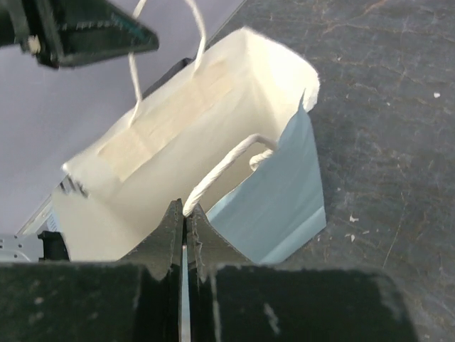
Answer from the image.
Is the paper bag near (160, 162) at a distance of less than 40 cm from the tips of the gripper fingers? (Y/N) Y
